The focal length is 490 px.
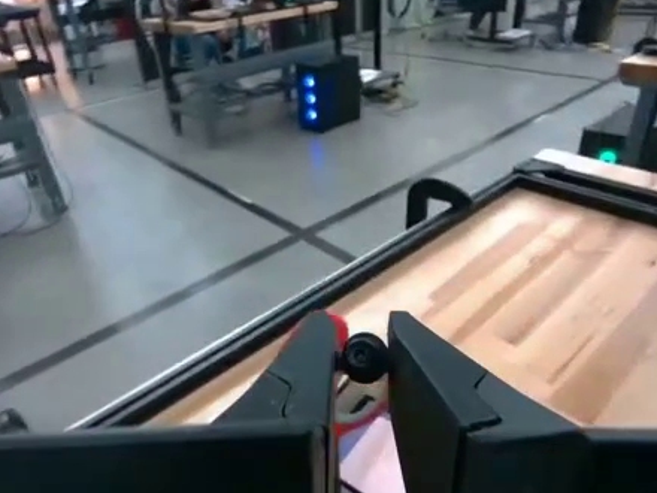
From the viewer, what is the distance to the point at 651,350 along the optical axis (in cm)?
46.6

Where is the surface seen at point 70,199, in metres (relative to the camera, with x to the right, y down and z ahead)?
(-1.615, -0.294, 3.022)

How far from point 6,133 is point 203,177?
1.127 m

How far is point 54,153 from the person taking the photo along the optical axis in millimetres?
3790

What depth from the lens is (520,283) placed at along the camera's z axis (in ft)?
1.876

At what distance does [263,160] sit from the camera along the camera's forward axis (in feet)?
11.118

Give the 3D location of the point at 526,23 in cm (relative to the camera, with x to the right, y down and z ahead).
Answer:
(234.8, -264.8, 573.7)

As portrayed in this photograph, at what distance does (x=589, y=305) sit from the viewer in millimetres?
529

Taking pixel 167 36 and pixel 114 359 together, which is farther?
pixel 167 36

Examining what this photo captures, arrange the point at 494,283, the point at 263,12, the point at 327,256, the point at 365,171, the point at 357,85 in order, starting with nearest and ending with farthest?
the point at 494,283 < the point at 327,256 < the point at 365,171 < the point at 263,12 < the point at 357,85

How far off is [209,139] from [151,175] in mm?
586

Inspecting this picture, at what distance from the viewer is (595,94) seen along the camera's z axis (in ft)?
13.660

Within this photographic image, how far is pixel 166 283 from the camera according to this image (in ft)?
7.166

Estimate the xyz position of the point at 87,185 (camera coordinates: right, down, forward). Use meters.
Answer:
(-1.599, -0.400, 3.199)

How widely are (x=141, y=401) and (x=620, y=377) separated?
0.440 metres

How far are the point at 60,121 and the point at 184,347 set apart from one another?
3711 millimetres

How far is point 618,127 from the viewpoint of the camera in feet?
6.642

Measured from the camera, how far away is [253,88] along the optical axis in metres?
3.982

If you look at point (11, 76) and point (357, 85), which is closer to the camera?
point (11, 76)

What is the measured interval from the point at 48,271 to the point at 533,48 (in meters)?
5.326

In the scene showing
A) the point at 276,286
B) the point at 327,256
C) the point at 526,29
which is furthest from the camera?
the point at 526,29

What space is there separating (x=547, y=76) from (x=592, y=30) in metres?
1.012

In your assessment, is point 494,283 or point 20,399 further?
point 20,399
